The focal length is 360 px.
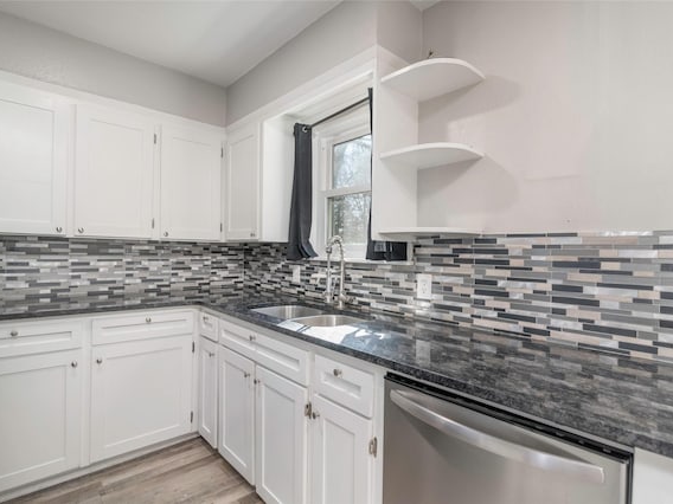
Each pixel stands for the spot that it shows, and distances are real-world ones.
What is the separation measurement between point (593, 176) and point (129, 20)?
2.50 metres

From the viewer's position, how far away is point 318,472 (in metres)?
1.38

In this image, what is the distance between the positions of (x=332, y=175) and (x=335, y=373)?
5.13 feet

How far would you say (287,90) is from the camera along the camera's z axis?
7.25 feet

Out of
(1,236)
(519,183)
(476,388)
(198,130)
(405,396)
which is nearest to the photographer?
(476,388)

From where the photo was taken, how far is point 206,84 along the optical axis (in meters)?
2.80

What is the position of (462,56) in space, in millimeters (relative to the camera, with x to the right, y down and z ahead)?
(590, -914, 1630)

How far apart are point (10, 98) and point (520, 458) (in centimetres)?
285

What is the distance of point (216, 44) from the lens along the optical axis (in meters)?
2.30

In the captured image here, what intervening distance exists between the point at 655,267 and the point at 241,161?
95.1 inches

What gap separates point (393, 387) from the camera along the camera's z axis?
110 centimetres

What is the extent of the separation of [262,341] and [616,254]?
4.83 ft

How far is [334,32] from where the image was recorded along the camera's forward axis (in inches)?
73.8

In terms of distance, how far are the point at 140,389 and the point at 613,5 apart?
288 cm

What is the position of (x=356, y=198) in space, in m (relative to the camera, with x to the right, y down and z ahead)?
(0.13, -0.35, 2.33)

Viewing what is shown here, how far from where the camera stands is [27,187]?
2.08m

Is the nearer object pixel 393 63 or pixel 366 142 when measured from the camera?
pixel 393 63

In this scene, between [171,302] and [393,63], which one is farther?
[171,302]

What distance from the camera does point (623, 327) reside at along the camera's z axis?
1.13 metres

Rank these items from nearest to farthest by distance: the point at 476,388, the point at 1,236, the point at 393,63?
the point at 476,388 < the point at 393,63 < the point at 1,236

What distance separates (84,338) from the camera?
2.01 metres

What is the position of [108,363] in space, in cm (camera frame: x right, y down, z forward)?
(-129, 64, 208)

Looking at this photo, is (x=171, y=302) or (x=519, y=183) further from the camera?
(x=171, y=302)
